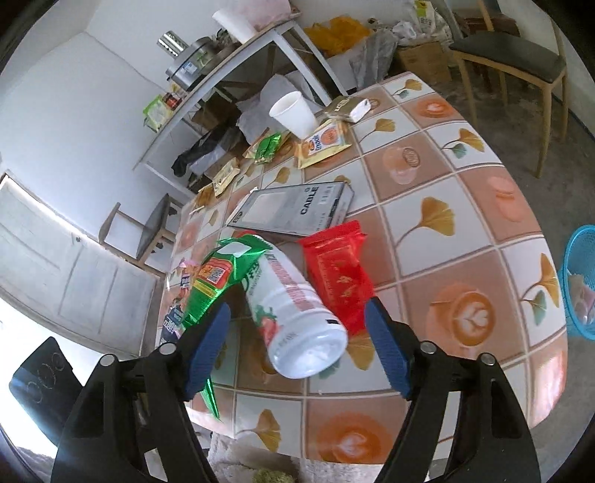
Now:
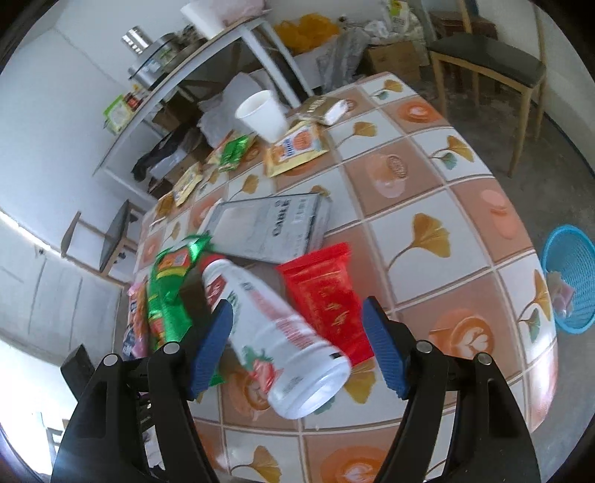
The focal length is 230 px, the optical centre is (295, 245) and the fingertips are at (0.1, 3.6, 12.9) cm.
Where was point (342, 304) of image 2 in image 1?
[351, 278]
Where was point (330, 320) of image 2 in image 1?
[340, 292]
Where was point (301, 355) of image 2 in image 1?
[301, 316]
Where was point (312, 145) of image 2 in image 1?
[338, 140]
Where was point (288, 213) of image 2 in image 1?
[315, 196]
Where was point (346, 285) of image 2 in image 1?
[355, 259]
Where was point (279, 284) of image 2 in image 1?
[299, 255]
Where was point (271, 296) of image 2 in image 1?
[289, 266]
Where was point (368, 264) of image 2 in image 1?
[379, 242]
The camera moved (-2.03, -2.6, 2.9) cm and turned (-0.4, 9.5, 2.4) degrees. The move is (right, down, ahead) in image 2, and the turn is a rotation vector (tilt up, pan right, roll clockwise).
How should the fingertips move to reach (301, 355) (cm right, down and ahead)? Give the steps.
Match in image 1: (301, 316)
Lens distortion: too large to triangulate
Depth ≈ 14.1 cm
Right of the camera ≈ 0.4 cm
Down from the camera ≈ 7.4 cm
Offset = (right, down, depth) − fingertips = (0.4, 7.4, 14.1) − (0.1, 3.6, 12.9) = (0.3, 3.8, 1.2) cm
If I closed now, would that point be between the fingertips? no
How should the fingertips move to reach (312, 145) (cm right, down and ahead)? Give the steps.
Match in image 1: (338, 140)
Lens distortion: too large to triangulate
Depth ≈ 31.7 cm
Right of the camera ≈ 2.6 cm
Down from the camera ≈ -14.8 cm
Offset = (right, down, depth) − fingertips = (2.6, -14.8, 31.7) − (0.1, 3.6, 12.9) = (2.5, -18.4, 18.8) cm
If I closed now, would that point be between the fingertips? no
